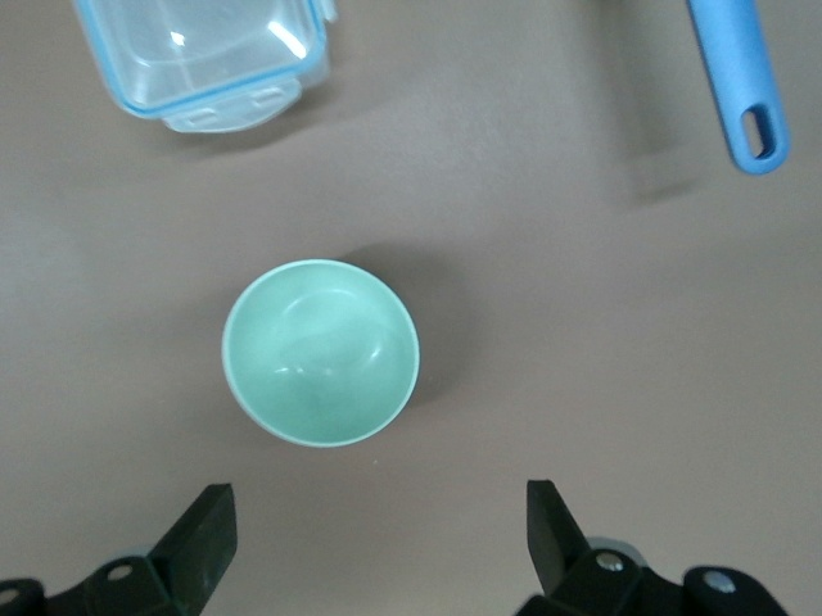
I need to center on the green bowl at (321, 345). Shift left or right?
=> left
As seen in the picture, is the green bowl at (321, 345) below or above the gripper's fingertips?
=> above
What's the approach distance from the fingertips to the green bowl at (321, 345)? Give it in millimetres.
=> approximately 221 millimetres
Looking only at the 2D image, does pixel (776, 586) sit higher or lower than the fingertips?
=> lower
